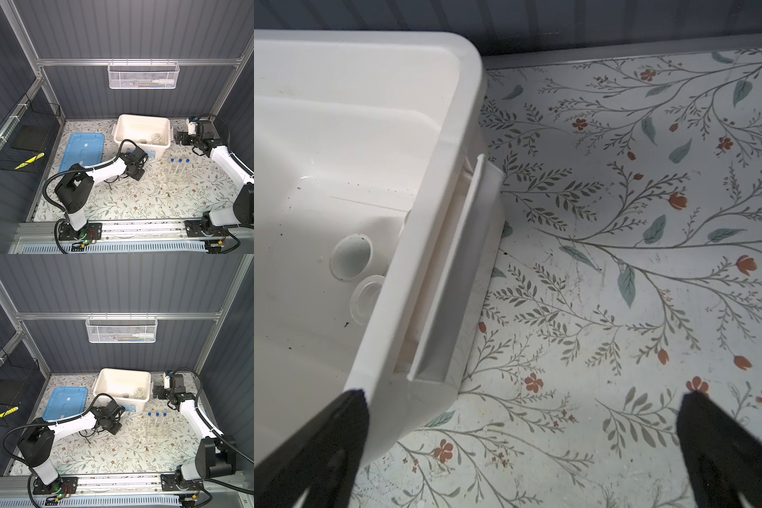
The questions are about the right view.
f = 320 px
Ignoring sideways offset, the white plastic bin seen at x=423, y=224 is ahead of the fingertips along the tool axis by 6.7 centimeters.
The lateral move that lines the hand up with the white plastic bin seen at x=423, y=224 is 4.2 centimeters to the left.
